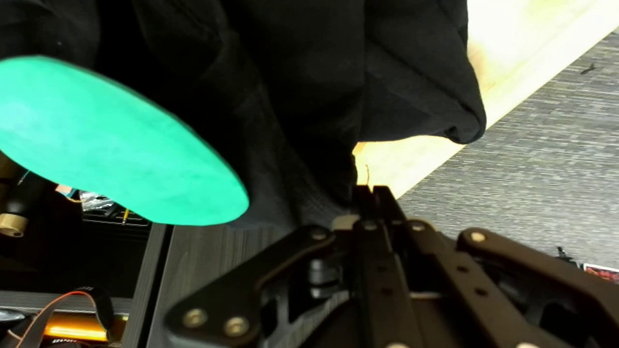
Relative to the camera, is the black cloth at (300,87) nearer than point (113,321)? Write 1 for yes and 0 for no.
1
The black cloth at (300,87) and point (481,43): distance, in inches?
Just about 5.3 in.
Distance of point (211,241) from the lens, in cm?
The camera is 62.6 cm from point (211,241).
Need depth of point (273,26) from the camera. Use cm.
Around 18.4 cm.
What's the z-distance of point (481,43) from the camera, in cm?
Estimated at 24.5 cm.
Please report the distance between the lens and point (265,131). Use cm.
Maybe 16.0 cm.
